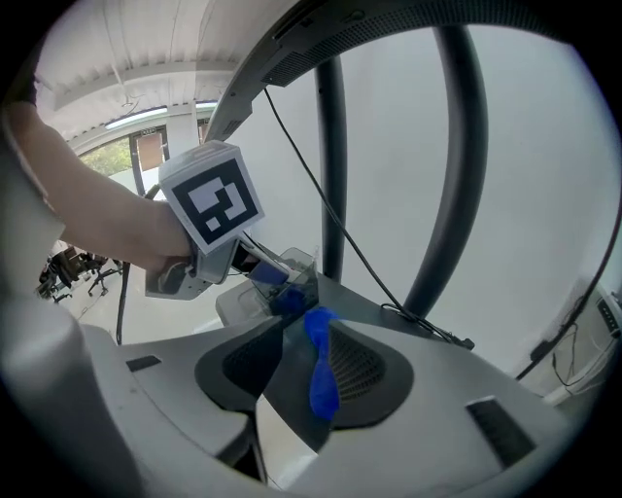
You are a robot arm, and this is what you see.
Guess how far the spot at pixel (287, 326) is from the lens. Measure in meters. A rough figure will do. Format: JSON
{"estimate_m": 0.23}
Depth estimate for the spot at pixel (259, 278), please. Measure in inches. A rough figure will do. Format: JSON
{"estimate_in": 7}
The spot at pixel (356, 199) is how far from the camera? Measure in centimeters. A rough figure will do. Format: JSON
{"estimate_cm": 59}
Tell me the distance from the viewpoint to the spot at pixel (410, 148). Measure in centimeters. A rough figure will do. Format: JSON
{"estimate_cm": 36}
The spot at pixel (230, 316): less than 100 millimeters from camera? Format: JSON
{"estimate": false}
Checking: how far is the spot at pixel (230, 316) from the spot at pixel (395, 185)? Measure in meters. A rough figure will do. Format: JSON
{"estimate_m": 0.62}
